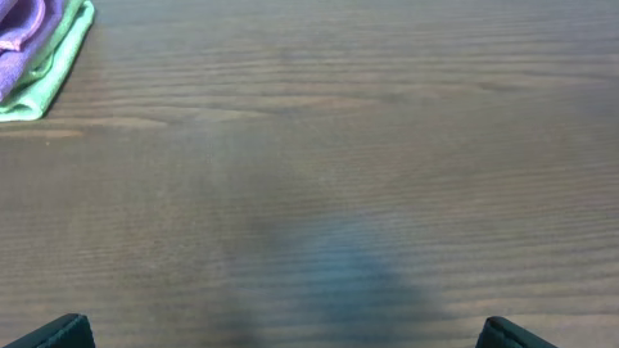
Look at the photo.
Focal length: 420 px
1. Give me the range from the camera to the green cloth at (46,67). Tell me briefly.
Seen from the camera, the green cloth at (46,67) lies at a depth of 31.4 cm.
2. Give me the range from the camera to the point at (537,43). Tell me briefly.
Seen from the camera, the point at (537,43) lies at a depth of 37.7 cm.
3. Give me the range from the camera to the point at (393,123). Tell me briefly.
Seen from the camera, the point at (393,123) lies at a depth of 30.5 cm.
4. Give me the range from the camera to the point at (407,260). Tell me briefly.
Seen from the camera, the point at (407,260) lies at a depth of 23.5 cm.
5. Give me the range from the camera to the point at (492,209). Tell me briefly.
Seen from the camera, the point at (492,209) lies at a depth of 26.0 cm.
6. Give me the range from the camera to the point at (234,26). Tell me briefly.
Seen from the camera, the point at (234,26) lies at a depth of 38.3 cm.
